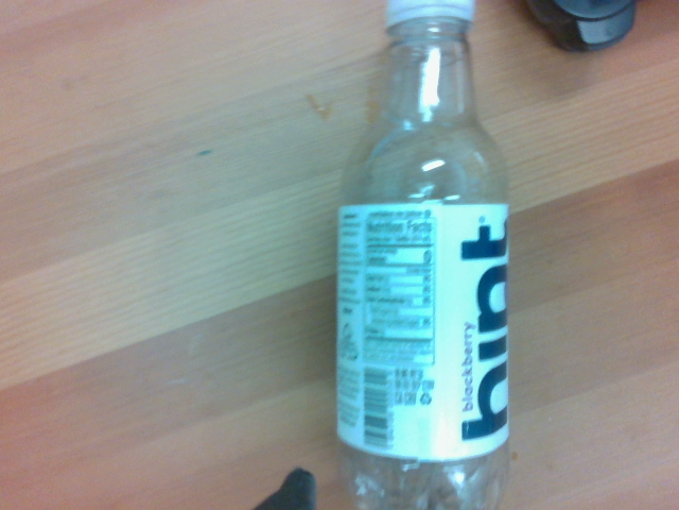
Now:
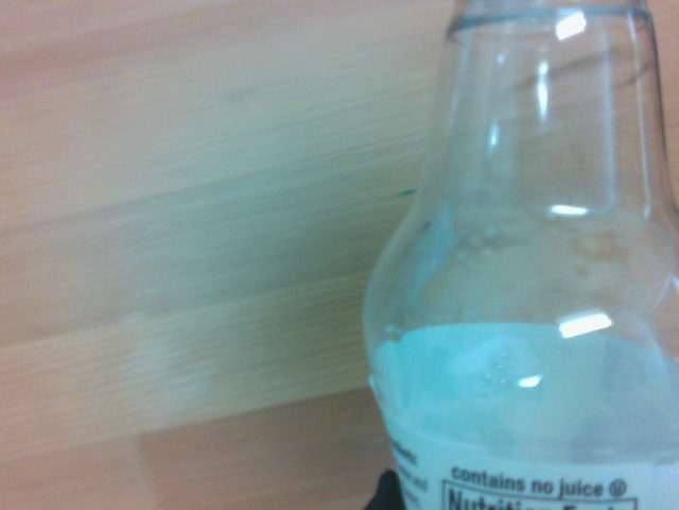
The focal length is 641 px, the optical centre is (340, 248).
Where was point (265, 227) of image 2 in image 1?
[50, 204]
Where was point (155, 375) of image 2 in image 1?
out of view
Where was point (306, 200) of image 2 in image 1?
[79, 178]
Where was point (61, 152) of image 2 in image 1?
out of view
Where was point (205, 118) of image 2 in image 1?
out of view
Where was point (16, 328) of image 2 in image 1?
out of view
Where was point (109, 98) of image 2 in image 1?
out of view
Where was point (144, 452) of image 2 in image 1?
out of view
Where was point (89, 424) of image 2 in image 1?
out of view
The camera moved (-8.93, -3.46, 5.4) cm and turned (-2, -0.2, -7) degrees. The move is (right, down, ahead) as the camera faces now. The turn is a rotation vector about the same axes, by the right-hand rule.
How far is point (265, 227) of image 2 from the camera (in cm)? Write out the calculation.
Same point in image 1: (50, 204)
Lens distortion: small
Without the rotation = (50, 204) rotated by (2, 0.2, 7) degrees = (60, 147)
Disparity in x = 60 - 265 = -205 px
Pixels from centre = 60 - 340 = -280 px
Depth = (focal length * move right - pixels from centre * move ahead) / disparity = (641 * (-8.93) - (-280) * 5.4) / (-205) = (-5724.13 - (-1512)) / (-205) = -4212.13 / (-205) = 20.5 cm
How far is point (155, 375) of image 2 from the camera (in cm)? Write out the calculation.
Same point in image 1: out of view, so can't triangulate
Depth ~ 21.5 cm
